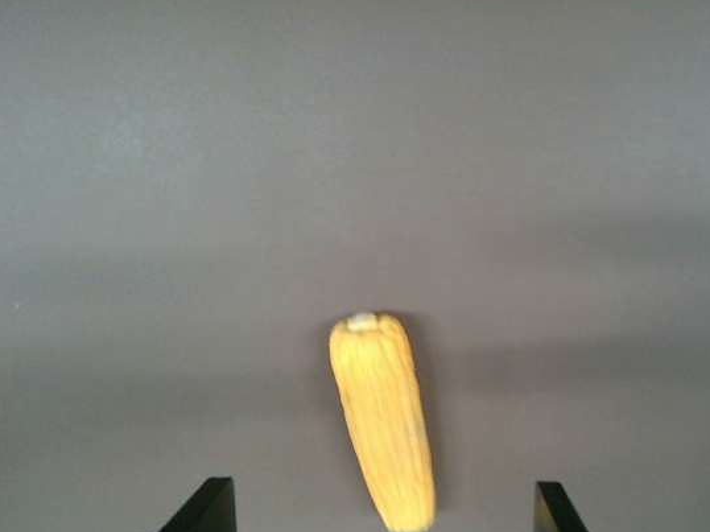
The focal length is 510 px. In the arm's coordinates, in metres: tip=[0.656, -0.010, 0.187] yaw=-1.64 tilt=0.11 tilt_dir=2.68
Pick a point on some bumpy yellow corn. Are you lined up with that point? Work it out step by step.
Bumpy yellow corn: at (368, 343)
Going straight down, the gripper lands at: (415, 335)
Error right in the picture ≈ -0.026 m
Error up in the picture ≈ 0.005 m
Picture right, in the arm's axes = (cos(yaw), sin(yaw)) = (cos(-1.64), sin(-1.64)) = (-0.069, -0.998)
Picture up, in the arm's axes = (-sin(yaw), cos(yaw)) = (0.998, -0.069)
Move = error right · picture right + error up · picture up = -0.026 · (-0.069, -0.998) + 0.005 · (0.998, -0.069) = (0.007, 0.026) m
Goal = tip + move = (0.656, -0.010) + (0.007, 0.026) = (0.663, 0.016) m
Distance to move = √(0.007² + 0.026²) = 0.027 m
Lined up (within 0.02 m)? 0.027 ≥ 0.02, so no
